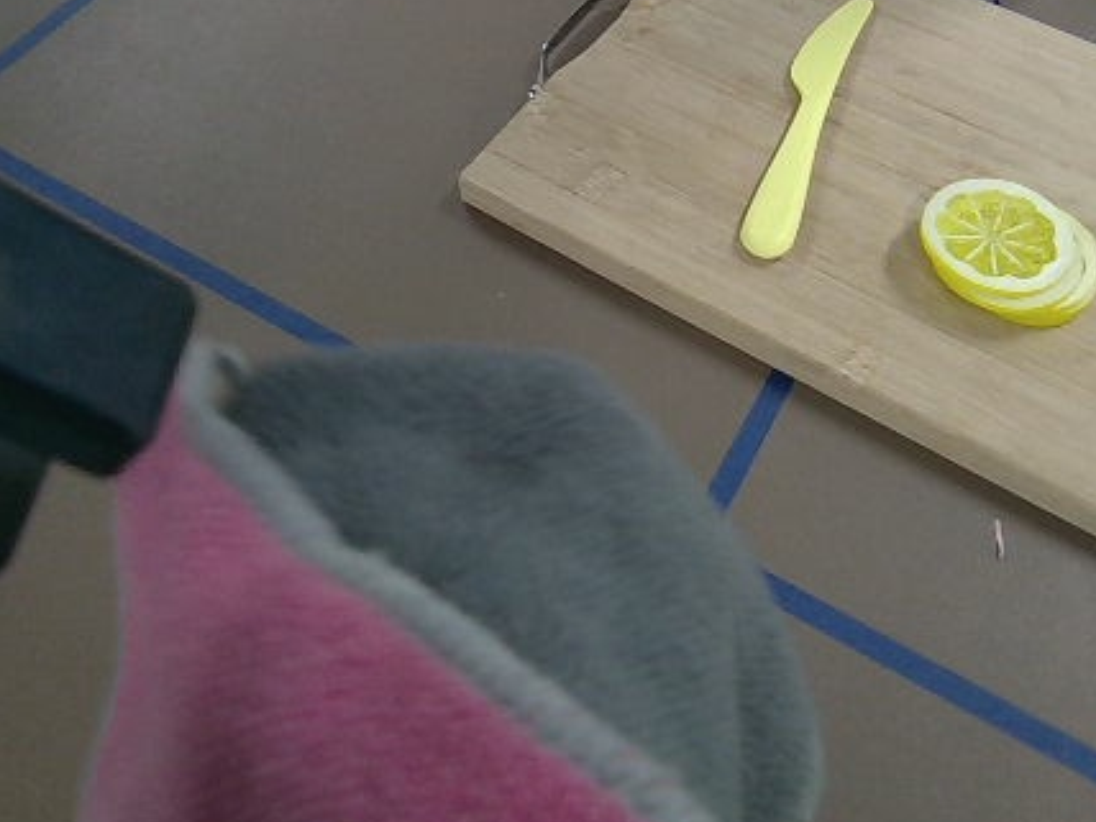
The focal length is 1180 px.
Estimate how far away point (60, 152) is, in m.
0.531
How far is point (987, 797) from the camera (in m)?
0.374
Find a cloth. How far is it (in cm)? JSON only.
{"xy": [446, 618], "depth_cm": 13.9}
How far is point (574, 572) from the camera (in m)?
0.159
